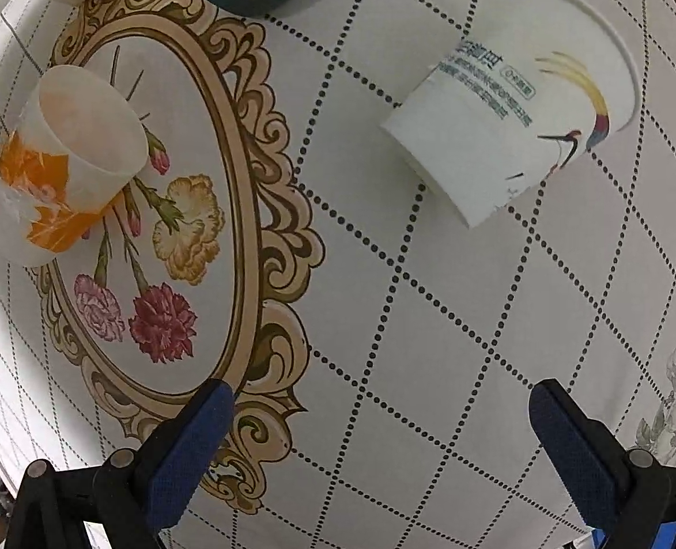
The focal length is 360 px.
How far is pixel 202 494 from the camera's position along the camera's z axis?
199 mm

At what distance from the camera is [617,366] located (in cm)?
15.7

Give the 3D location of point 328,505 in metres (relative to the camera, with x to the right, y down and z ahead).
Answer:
(-0.010, 0.143, 0.188)

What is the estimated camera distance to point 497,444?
0.171 m

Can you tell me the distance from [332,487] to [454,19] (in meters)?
0.266

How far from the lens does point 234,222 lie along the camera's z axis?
6.45 inches

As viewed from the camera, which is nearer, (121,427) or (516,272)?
(516,272)

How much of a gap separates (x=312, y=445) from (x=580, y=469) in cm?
14.8

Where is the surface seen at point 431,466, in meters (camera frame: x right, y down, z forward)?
(0.051, 0.110, 0.177)

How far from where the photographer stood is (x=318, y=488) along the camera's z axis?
7.32 inches

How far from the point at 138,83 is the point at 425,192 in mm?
168

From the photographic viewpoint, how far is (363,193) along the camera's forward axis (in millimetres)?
156

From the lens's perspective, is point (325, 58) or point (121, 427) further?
point (121, 427)

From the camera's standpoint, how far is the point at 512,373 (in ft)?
0.537

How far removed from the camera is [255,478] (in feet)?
0.624

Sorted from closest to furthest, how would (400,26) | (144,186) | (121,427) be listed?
(400,26)
(144,186)
(121,427)

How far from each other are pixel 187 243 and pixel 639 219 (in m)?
0.242
